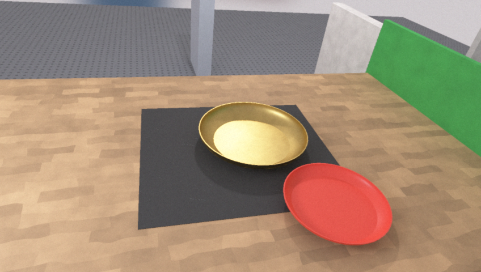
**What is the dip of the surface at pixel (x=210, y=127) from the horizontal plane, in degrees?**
31

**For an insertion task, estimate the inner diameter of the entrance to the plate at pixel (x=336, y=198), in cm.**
20.2

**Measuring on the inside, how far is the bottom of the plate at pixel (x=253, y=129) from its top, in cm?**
3.4

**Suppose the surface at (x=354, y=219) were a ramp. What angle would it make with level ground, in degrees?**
0

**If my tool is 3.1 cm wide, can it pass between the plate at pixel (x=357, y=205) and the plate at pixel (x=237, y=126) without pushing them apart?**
No

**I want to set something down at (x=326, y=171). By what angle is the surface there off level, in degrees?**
41

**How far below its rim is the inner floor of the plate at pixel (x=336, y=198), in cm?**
2.0

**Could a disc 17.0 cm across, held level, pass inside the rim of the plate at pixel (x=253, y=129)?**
Yes

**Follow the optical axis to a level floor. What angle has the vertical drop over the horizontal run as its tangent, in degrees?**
35

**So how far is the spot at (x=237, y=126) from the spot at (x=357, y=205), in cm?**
34.5

